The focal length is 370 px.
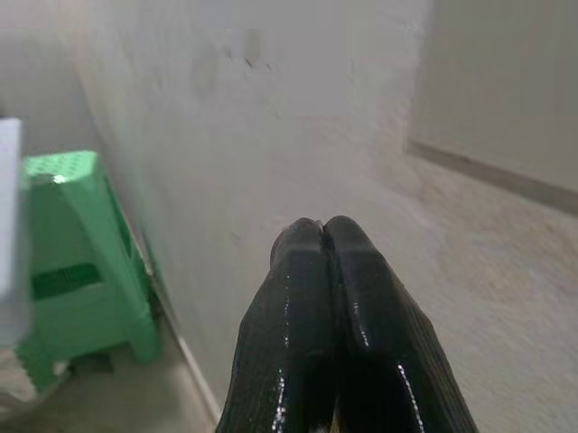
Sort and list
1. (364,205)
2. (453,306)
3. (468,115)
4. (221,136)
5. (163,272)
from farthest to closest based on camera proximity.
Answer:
1. (163,272)
2. (221,136)
3. (364,205)
4. (453,306)
5. (468,115)

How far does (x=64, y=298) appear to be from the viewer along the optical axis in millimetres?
885

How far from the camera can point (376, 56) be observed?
156 mm

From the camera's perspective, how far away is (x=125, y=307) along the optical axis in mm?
942

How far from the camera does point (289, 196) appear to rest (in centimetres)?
25.9

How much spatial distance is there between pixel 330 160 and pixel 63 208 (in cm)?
80.6

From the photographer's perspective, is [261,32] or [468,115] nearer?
[468,115]

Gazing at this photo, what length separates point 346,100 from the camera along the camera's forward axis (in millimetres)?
180

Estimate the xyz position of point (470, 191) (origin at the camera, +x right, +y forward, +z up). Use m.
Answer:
(0.068, 0.137, 0.008)

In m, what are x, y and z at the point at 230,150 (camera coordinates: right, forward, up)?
(-0.053, 0.325, 0.055)

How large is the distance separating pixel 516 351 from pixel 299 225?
110 mm

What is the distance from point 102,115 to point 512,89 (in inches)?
49.83

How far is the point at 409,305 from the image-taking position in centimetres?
6.7

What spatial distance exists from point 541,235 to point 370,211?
0.081 m

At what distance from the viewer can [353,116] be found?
0.587 ft

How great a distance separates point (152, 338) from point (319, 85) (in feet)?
3.333

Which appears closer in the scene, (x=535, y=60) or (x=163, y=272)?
(x=535, y=60)

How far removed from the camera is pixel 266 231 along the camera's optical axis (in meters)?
0.312

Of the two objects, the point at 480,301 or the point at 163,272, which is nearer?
the point at 480,301

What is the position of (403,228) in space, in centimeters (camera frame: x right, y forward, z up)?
(5.4, 17.4, -0.8)

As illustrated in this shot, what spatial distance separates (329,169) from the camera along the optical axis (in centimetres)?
20.8

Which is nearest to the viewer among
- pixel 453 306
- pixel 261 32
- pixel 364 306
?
pixel 364 306

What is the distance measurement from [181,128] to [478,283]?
0.374 metres
